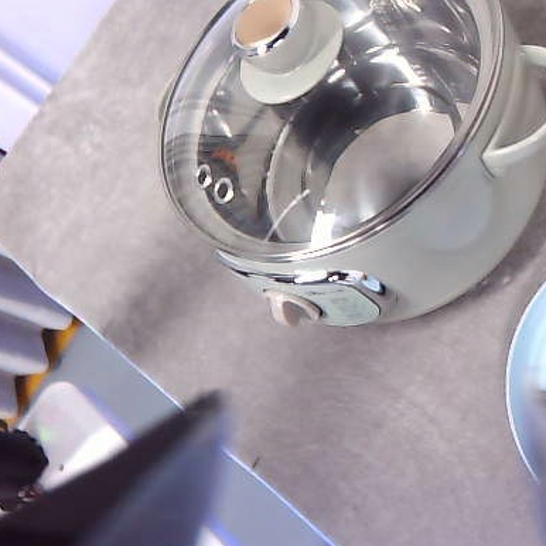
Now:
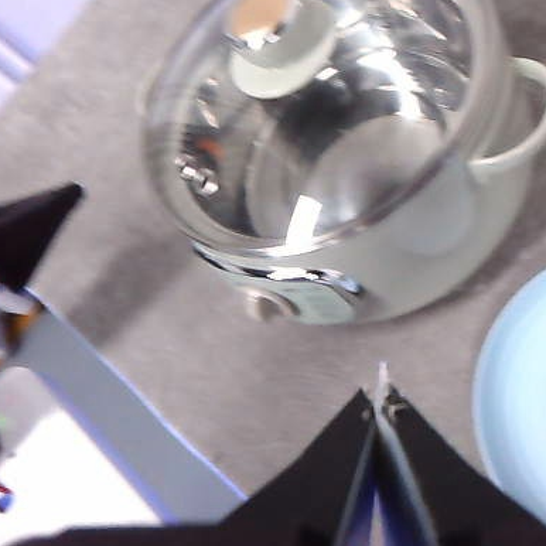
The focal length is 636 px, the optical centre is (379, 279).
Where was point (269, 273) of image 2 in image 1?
[293, 277]
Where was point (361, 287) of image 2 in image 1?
[384, 287]
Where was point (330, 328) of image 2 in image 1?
[357, 329]
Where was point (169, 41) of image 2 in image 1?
[182, 54]
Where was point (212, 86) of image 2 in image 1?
[223, 96]
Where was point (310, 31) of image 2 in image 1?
[316, 34]
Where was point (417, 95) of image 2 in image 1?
[428, 90]
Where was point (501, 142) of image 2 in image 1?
[515, 131]
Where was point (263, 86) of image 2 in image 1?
[274, 92]
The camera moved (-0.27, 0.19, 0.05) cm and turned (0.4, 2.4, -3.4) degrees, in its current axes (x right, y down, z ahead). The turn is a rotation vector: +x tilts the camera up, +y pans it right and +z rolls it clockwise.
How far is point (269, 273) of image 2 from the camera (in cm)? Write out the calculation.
Match in image 1: (293, 277)
Lens distortion: small
Corrected for the turn = (293, 277) rotated by (-0.4, -2.4, 3.4) degrees = (266, 276)
Shift in x = 266 - 269 = -3 px, too small to triangulate
Estimated depth ~ 37.1 cm
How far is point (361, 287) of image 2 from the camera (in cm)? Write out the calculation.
Match in image 1: (384, 287)
Lens distortion: small
Corrected for the turn = (384, 287) rotated by (-0.4, -2.4, 3.4) degrees = (357, 291)
Shift in x = 357 - 361 = -4 px, too small to triangulate
Estimated depth ~ 38.9 cm
